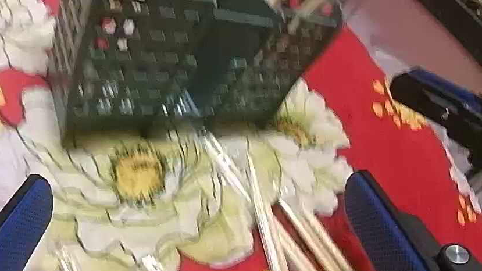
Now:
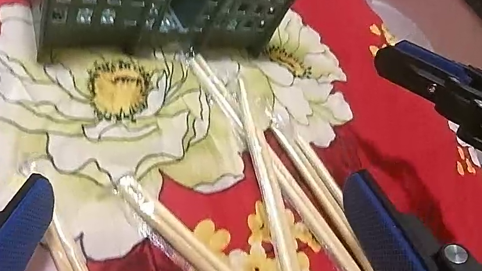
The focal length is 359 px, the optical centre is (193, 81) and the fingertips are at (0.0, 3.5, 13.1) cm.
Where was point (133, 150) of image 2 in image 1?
[153, 233]
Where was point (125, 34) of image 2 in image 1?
[143, 121]
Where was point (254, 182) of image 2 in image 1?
[262, 254]
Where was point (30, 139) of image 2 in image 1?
[60, 225]
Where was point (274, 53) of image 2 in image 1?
[281, 124]
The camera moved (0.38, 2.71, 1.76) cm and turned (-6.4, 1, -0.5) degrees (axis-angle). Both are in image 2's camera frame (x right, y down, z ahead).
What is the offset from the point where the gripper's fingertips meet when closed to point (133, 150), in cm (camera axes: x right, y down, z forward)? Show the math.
Same point in image 1: (153, 233)
Lens distortion: too large to triangulate
Estimated depth ≈ 17.3 cm
Right of the camera = (x - centre x) · depth / focal length = (133 - 193) · 17.3 / 359 = -2.9 cm
Down from the camera = (y - centre y) · depth / focal length = (150 - 81) · 17.3 / 359 = 3.3 cm
Offset = (right, down, depth) - fingertips = (-2.9, 3.3, 17.3) - (0.0, 3.5, 13.1) = (-2.9, -0.2, 4.2) cm
Is that point where the fingertips would close? no
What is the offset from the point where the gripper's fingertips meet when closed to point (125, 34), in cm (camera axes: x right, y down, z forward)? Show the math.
Same point in image 1: (143, 121)
Lens distortion: small
Without the rotation = (143, 121) rotated by (6.4, -1, 0.5) degrees = (137, 80)
Shift in y = 80 - 34 = 46 px
Pixels from centre = 80 - 81 = -1 px
Depth = (focal length · move down - pixels from centre · move ahead) / shift = (359 · 2.71 - (-1) · 1.76) / 46 = (972.89 - (-1.76)) / 46 = 974.65 / 46 = 21.2 cm
Right of the camera ≈ -4.1 cm
Down from the camera ≈ -2.9 cm
Offset = (right, down, depth) - fingertips = (-4.1, -2.9, 21.2) - (0.0, 3.5, 13.1) = (-4.1, -6.4, 8.1) cm
Is that point where the fingertips would close? no
